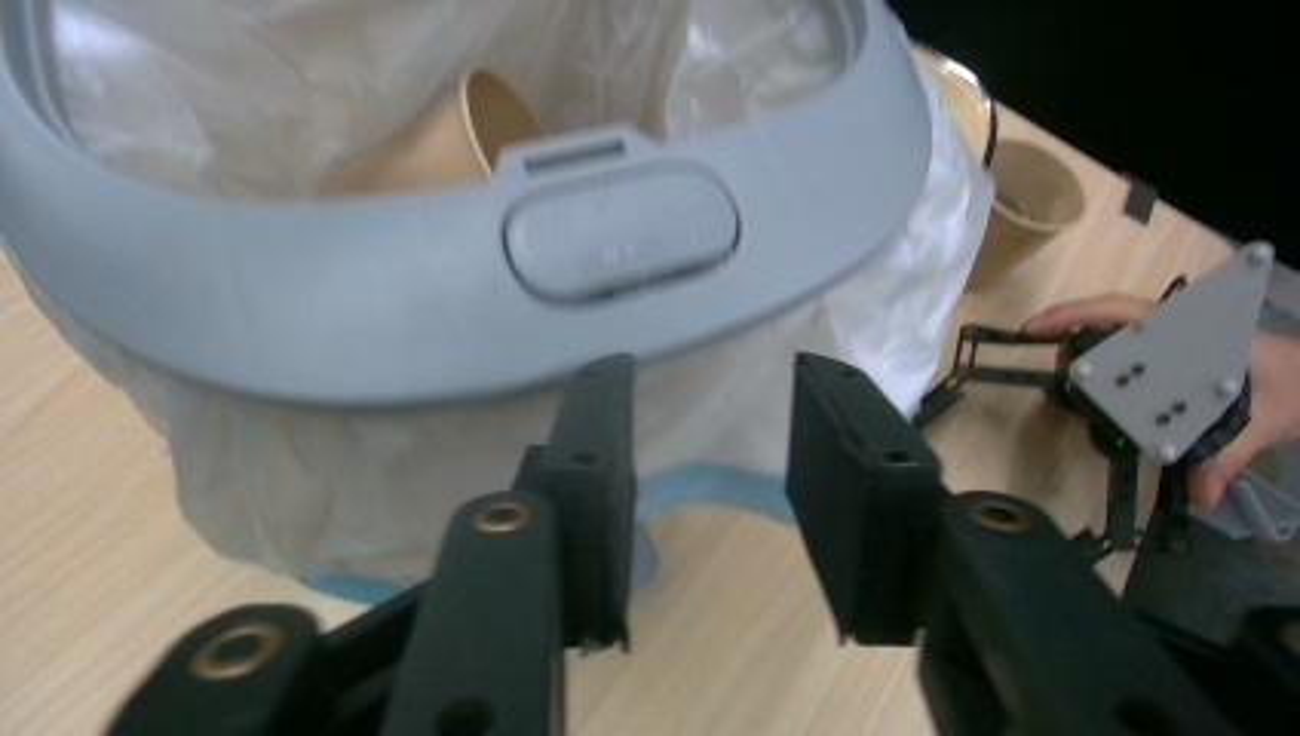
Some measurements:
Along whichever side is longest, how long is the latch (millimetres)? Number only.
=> 42
